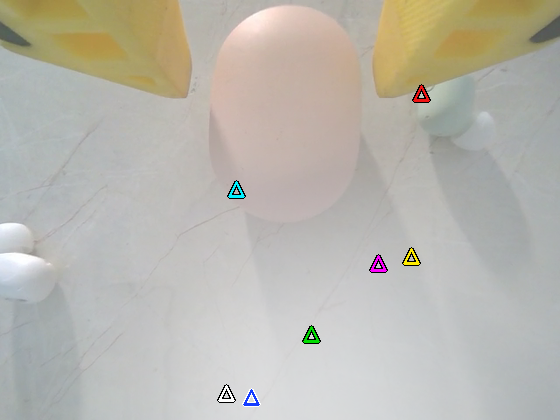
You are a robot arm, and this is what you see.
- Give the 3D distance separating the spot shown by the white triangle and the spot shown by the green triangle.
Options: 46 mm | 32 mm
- 32 mm
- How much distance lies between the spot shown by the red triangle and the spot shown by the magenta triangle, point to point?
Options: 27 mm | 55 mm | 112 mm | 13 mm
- 55 mm
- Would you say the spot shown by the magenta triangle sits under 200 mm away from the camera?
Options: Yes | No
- Yes
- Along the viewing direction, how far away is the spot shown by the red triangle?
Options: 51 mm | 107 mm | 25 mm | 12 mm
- 107 mm
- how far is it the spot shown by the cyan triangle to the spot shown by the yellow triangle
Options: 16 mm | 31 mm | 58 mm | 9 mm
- 58 mm
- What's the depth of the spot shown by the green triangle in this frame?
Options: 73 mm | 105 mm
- 105 mm
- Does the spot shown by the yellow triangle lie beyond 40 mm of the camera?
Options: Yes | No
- Yes
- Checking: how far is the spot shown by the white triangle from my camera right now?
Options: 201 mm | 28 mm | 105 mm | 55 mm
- 105 mm
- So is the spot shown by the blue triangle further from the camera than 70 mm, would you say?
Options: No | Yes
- Yes
